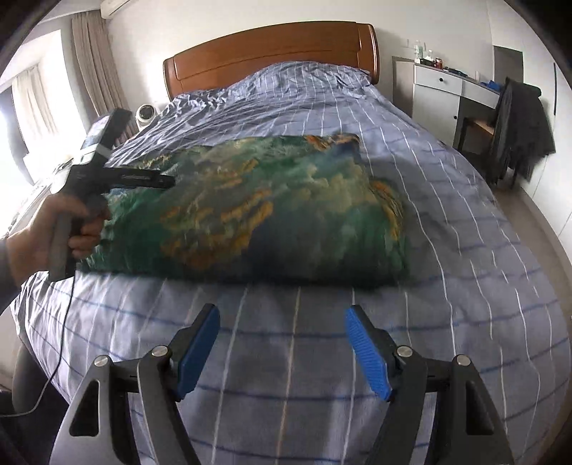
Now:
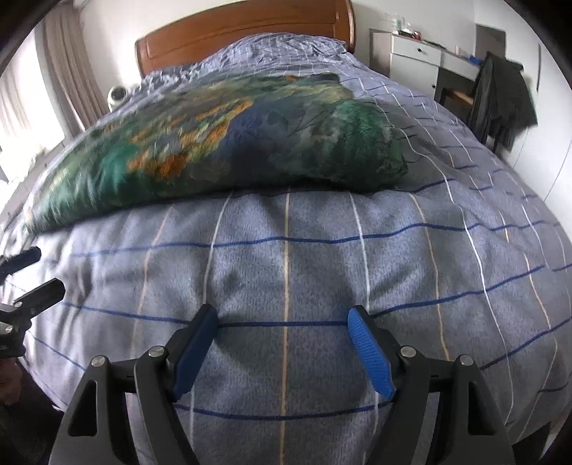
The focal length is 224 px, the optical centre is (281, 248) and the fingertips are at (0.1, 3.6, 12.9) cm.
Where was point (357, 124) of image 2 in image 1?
[363, 239]
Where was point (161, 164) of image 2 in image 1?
[192, 256]
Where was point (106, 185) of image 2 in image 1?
[140, 257]
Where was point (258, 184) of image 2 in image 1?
[273, 279]
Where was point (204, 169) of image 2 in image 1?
[228, 268]
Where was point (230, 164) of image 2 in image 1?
[250, 267]
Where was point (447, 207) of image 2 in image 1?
[437, 306]
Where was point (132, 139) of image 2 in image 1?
[163, 220]
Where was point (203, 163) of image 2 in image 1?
[228, 264]
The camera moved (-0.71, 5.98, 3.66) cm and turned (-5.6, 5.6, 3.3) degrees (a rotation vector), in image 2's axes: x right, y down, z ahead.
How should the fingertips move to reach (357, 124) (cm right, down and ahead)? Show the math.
In image 1: (363, 239)
Lens distortion: too large to triangulate
Estimated depth ≈ 13.5 cm
Right of the camera ≈ 5.4 cm
Down from the camera ≈ -8.8 cm
Offset = (right, down, depth) - fingertips = (5.4, -8.8, 13.5) - (0.1, 3.6, 12.9) = (5.3, -12.4, 0.6) cm
Between the fingers? no
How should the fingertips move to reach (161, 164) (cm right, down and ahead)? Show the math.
In image 1: (192, 256)
Lens distortion: too large to triangulate
Estimated depth ≈ 14.7 cm
Right of the camera ≈ -9.3 cm
Down from the camera ≈ -6.6 cm
Offset = (right, down, depth) - fingertips = (-9.3, -6.6, 14.7) - (0.1, 3.6, 12.9) = (-9.4, -10.2, 1.8) cm
Between the fingers? no
